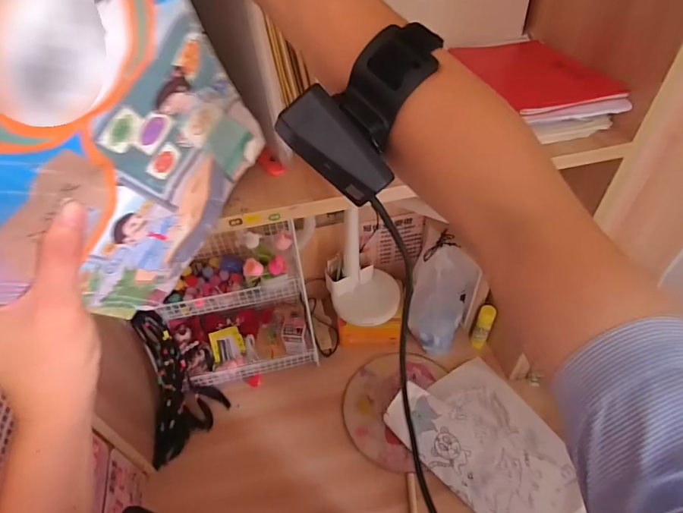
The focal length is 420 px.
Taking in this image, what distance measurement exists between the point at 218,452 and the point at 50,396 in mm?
614

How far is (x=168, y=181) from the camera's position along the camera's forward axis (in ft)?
0.988

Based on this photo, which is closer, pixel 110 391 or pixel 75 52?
pixel 75 52

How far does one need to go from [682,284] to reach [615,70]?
0.403 m

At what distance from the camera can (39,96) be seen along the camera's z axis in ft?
0.554

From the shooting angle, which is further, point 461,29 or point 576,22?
point 461,29

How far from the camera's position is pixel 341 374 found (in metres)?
0.859

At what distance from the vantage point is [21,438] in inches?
9.58

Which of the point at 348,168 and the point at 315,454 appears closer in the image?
the point at 348,168

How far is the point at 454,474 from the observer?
2.341 ft

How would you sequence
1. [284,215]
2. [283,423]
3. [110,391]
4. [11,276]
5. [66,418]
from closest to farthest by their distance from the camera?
[11,276]
[66,418]
[284,215]
[110,391]
[283,423]

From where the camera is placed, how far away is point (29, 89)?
164 millimetres

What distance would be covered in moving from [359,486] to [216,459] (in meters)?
0.265

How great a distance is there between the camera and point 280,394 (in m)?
0.839

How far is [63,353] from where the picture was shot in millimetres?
235

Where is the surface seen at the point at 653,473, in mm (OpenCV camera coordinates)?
(125, 87, 170)

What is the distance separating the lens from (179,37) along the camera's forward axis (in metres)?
0.230

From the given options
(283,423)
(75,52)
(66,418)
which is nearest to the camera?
(75,52)

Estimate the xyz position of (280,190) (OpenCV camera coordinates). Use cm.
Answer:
(-6.0, -6.5, 41.6)

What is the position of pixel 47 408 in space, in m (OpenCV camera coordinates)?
(-0.168, 0.087, 0.242)

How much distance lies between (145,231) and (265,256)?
0.463 meters

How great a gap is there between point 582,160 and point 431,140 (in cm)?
31.2

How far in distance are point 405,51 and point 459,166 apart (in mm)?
67
